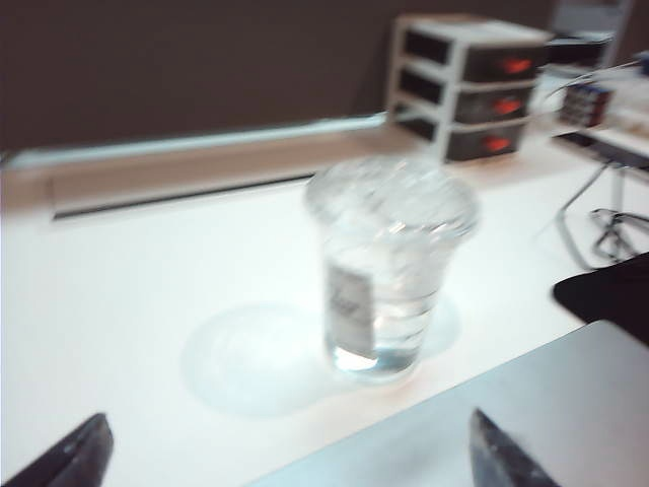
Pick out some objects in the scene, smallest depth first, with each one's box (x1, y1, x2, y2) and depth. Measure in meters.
1. clear plastic cup: [306, 156, 478, 382]; 0.224 m
2. silver laptop: [253, 322, 649, 487]; 0.264 m
3. black metal stand: [556, 160, 649, 270]; 0.458 m
4. white drawer organizer: [386, 14, 552, 161]; 0.545 m
5. rubik's cube: [559, 83, 612, 127]; 0.766 m

